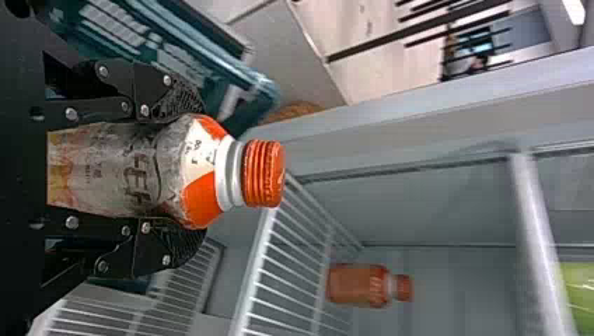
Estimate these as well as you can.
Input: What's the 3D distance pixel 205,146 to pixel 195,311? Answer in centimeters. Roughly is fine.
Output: 78
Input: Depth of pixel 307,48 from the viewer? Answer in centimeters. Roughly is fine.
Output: 106
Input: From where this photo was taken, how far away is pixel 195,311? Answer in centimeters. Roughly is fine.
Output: 79
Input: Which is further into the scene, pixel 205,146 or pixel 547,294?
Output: pixel 547,294
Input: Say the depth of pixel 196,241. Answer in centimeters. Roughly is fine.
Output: 18
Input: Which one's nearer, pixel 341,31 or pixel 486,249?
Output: pixel 486,249
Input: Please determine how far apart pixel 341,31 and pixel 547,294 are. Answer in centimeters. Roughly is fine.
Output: 125
